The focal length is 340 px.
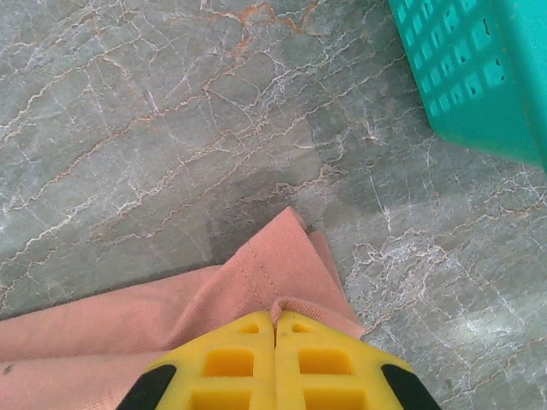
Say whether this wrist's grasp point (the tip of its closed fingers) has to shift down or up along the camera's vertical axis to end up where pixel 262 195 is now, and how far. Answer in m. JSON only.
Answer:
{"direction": "up", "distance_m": 0.039}

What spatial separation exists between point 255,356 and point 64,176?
0.139 meters

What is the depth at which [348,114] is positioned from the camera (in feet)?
0.527

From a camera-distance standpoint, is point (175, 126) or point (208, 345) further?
point (175, 126)

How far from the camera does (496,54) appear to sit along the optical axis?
8.3cm

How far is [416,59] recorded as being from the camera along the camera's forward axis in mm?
142

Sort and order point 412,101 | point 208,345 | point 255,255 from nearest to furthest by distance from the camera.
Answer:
1. point 208,345
2. point 255,255
3. point 412,101

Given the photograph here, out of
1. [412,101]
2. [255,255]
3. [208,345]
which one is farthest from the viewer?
[412,101]

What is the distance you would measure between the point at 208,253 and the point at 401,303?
0.098 meters

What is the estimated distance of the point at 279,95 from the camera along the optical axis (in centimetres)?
15.9

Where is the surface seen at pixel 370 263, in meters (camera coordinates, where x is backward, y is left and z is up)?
(-0.163, -0.046, -0.030)

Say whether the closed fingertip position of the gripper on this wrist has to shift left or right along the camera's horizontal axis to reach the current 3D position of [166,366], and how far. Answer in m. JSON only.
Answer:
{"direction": "left", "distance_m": 0.021}

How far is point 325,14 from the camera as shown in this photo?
0.159 meters

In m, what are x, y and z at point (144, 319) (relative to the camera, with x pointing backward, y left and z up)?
(-0.150, 0.060, -0.053)

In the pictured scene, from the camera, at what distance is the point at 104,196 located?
6.23 inches

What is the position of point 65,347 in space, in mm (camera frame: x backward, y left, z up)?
(-152, 97, -67)

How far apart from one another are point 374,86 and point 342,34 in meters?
0.029

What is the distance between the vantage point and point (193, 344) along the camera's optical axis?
0.071 metres

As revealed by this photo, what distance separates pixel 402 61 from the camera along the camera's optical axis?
0.526ft

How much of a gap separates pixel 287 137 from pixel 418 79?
6.4cm

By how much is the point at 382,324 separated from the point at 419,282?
2.8cm

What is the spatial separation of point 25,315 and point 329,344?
0.518 feet

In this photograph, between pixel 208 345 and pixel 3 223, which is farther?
pixel 3 223

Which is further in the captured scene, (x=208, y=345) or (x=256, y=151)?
(x=256, y=151)

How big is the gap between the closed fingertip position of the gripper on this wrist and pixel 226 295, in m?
0.053

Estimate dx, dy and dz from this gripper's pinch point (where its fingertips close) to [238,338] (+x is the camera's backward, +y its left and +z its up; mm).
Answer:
(20, 9, 5)

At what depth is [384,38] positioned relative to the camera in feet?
0.524
